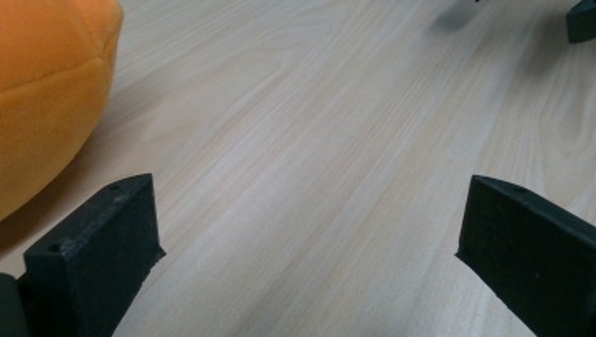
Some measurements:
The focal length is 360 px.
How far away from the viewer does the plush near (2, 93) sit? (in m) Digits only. 0.106
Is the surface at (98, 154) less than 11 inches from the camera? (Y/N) Y
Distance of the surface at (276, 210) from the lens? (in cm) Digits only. 15.6
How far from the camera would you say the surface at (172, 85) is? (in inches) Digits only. 8.2
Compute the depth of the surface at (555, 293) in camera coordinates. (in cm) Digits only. 7.2
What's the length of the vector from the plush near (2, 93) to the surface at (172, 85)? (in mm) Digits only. 108
